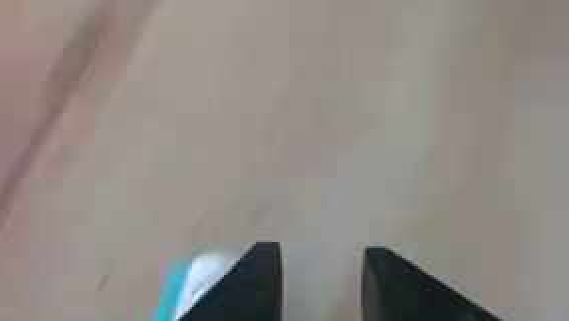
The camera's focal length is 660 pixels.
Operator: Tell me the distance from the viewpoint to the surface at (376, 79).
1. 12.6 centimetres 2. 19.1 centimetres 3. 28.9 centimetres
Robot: 2
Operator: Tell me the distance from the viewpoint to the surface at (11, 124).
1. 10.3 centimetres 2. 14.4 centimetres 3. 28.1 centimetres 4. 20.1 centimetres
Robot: 4
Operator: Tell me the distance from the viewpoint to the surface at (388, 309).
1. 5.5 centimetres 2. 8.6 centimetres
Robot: 2
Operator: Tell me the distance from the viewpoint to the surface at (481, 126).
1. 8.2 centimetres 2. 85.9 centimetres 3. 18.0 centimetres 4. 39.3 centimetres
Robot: 3
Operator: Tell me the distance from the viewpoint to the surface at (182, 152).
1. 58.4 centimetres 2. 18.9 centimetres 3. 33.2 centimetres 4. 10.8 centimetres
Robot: 2
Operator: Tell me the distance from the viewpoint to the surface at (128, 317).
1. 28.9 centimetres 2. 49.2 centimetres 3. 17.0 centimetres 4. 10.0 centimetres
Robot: 3
